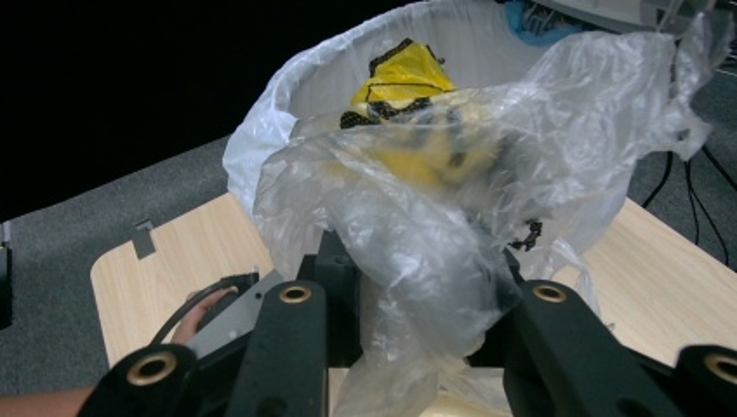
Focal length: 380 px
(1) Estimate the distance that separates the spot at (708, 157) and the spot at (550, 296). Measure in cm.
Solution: Roughly 168.3 cm.
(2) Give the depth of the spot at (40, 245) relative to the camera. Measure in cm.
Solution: I'd say 124.3 cm.
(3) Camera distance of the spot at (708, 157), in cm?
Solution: 129.5 cm, roughly.
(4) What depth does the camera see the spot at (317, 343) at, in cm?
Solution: It's about 5.9 cm away.
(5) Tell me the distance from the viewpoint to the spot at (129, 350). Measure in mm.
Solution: Estimated at 389 mm.
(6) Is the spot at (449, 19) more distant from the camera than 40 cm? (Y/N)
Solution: N
